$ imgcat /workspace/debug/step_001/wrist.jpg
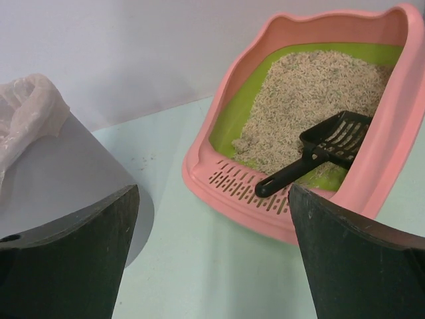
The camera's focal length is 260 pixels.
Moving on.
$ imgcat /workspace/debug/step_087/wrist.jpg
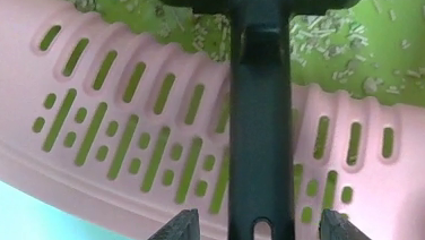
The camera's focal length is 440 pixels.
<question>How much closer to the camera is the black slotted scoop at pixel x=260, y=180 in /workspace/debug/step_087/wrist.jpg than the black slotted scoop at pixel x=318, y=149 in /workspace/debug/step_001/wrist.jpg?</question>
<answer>8 in.</answer>
